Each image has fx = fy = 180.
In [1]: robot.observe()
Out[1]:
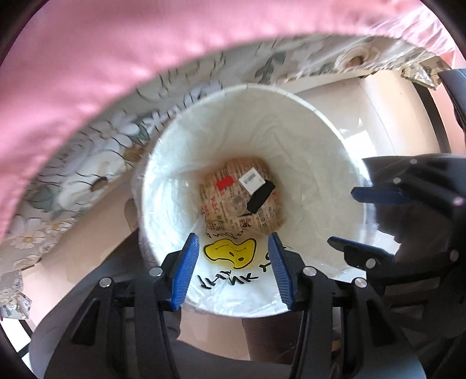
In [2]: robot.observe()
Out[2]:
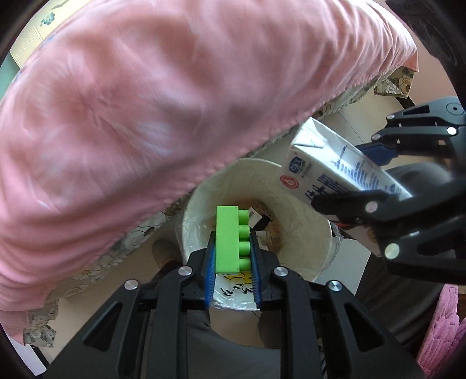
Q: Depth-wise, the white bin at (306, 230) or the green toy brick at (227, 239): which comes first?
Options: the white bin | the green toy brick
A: the green toy brick
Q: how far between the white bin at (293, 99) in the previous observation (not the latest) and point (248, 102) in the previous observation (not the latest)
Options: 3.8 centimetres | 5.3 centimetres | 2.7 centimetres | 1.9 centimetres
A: 5.3 centimetres
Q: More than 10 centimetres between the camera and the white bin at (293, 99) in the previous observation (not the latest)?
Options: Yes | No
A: Yes
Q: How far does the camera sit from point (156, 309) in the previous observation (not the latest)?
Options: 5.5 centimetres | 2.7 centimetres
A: 5.5 centimetres
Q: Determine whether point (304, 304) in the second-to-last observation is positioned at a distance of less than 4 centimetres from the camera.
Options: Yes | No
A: No
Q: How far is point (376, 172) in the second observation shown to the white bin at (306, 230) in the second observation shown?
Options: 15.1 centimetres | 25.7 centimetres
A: 25.7 centimetres
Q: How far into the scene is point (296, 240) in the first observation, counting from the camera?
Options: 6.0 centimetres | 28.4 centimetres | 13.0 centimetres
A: 28.4 centimetres
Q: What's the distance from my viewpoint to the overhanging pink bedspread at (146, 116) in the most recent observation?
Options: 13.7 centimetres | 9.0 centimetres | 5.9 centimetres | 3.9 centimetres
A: 9.0 centimetres
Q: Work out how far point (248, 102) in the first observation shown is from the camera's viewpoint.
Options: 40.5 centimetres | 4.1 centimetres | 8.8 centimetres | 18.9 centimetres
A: 18.9 centimetres
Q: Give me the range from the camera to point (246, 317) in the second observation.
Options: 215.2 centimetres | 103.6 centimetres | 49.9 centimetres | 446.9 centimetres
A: 49.9 centimetres
